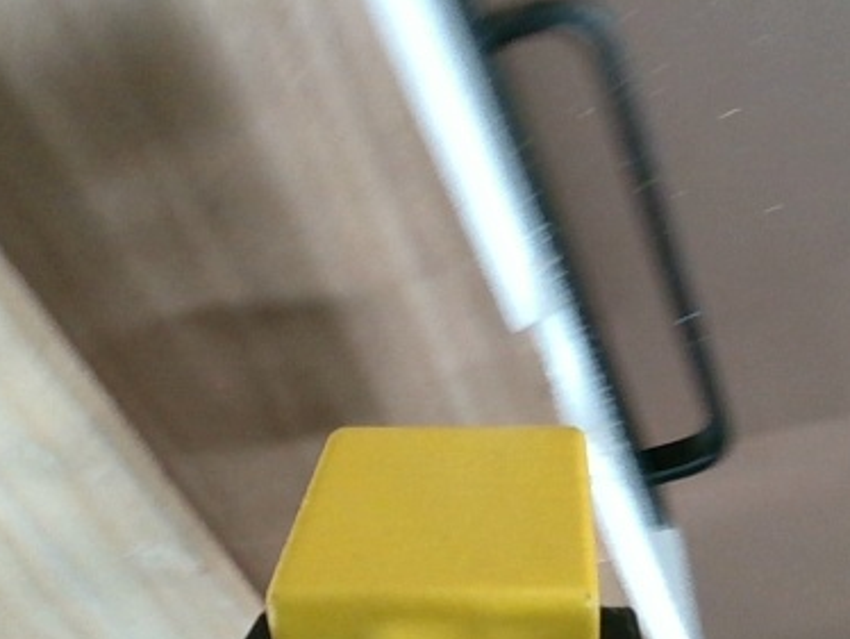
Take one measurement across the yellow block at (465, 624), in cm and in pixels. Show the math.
Physical size ≈ 5.2 cm
Endpoints: (271, 624), (596, 624)
Size in the image = 596 - 271 = 325 px
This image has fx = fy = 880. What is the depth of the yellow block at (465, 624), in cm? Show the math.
Distance = focal length · physical size / size in the image = 880 · 5.2 / 325 = 14.1 cm
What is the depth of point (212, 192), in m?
0.226
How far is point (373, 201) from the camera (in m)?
0.223
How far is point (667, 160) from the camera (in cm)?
41.1
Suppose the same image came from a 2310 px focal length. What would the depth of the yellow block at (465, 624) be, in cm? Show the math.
Distance = focal length · physical size / size in the image = 2310 · 5.2 / 325 = 37.0 cm
